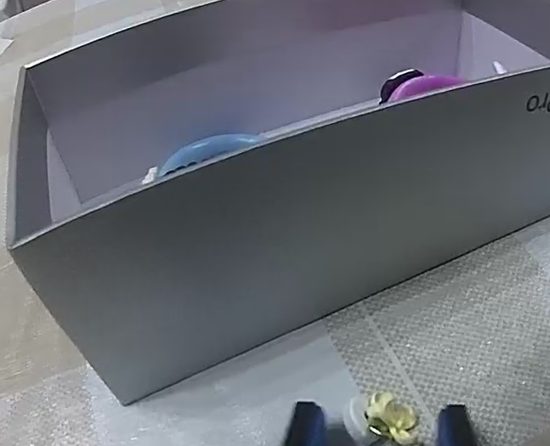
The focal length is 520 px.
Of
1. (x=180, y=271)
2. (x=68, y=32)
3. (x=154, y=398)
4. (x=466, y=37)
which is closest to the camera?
(x=180, y=271)

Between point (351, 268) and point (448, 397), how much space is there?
0.140 ft

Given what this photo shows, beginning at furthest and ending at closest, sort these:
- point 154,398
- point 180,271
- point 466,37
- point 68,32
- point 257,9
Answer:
point 68,32
point 466,37
point 257,9
point 154,398
point 180,271

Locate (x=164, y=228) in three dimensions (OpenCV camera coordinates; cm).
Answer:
(-2.3, 0.1, 10.6)

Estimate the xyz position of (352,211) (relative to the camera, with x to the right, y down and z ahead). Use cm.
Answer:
(1.8, -0.3, 12.5)

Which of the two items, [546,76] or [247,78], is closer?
[546,76]

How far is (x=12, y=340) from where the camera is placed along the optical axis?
0.519 feet

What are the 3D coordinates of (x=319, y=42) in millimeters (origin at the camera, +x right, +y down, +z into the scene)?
(15, -71, 198)

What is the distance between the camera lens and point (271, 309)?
0.445ft

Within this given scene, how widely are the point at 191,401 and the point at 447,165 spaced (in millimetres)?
91

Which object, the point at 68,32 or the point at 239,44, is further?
the point at 68,32

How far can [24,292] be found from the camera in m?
0.173

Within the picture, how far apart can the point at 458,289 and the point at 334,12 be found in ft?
0.379

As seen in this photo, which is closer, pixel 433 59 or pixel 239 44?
pixel 239 44

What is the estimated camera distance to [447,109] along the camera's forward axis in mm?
115

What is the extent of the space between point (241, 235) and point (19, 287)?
0.108m

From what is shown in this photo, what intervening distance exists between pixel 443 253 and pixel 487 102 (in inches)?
2.05

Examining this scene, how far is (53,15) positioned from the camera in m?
0.412

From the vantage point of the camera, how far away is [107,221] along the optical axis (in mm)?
99

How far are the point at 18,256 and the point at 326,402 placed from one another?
83 mm

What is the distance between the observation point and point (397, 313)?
14.5 centimetres

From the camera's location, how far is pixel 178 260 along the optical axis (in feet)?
0.370

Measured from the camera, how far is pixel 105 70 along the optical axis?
17.2 centimetres
